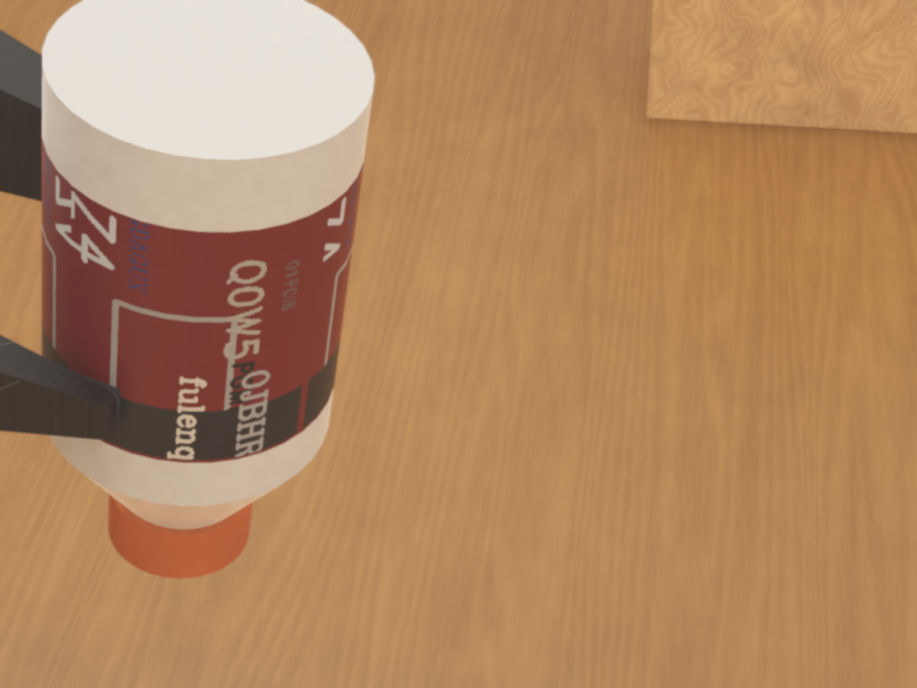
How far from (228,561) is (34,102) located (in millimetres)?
103

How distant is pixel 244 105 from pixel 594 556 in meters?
1.12

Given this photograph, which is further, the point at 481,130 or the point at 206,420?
the point at 481,130

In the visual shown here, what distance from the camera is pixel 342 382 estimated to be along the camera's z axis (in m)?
1.58

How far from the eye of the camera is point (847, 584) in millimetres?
1396

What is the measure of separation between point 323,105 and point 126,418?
0.230 feet

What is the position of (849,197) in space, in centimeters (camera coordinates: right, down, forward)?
(36.3, -13.6, 178.5)

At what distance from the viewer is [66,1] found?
2.10 metres

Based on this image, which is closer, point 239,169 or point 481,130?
point 239,169

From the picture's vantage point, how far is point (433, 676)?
133.2 cm

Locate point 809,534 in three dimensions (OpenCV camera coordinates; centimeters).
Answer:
(26.3, 14.3, 143.7)

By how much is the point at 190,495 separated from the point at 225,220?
6.6cm

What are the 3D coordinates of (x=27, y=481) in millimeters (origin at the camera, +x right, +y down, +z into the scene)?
(-335, 107, 1493)

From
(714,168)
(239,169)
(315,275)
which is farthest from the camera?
(714,168)

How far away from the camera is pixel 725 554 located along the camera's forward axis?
1422 millimetres

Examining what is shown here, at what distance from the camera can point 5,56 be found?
15.97 inches

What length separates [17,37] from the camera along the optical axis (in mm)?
2038

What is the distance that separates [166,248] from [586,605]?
108.8cm

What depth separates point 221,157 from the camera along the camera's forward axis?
314 millimetres

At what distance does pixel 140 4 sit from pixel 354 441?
1189 millimetres

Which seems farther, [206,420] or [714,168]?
[714,168]

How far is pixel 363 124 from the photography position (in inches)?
13.10

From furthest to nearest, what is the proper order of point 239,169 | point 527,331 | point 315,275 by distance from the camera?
point 527,331, point 315,275, point 239,169
